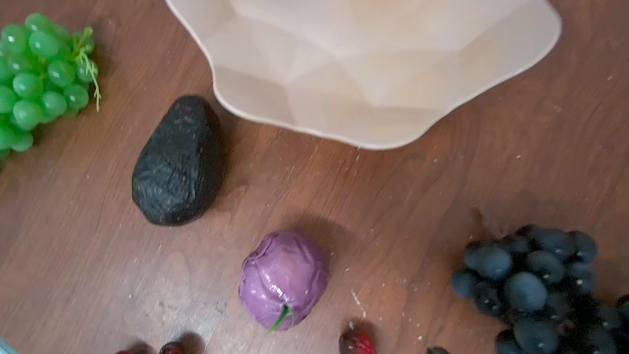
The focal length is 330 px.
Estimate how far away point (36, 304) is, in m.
0.276
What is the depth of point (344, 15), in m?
0.263
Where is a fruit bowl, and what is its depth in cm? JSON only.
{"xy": [341, 61], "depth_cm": 25.5}
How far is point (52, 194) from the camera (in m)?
0.289
